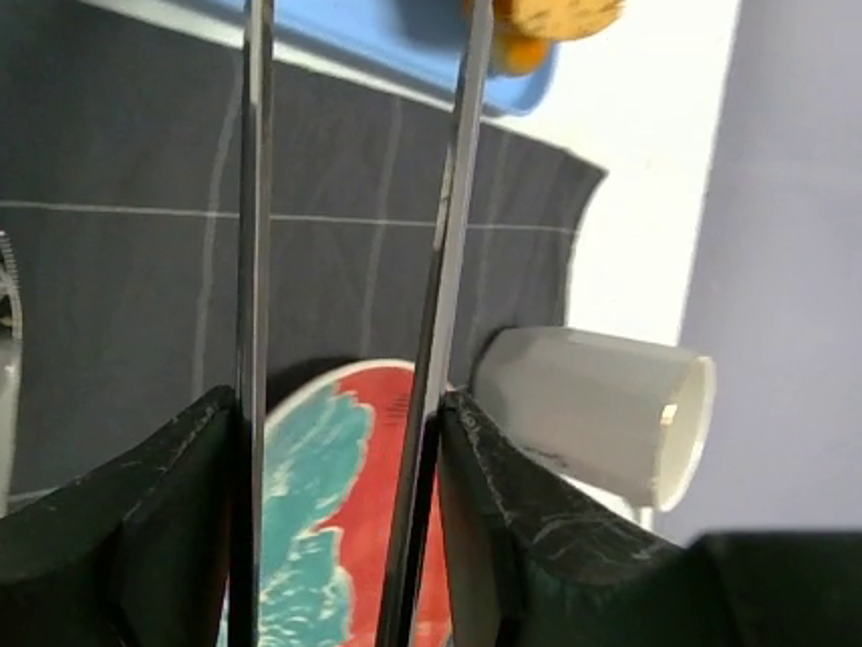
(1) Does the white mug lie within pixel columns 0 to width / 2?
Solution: No.
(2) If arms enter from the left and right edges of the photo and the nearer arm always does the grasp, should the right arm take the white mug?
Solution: Yes.
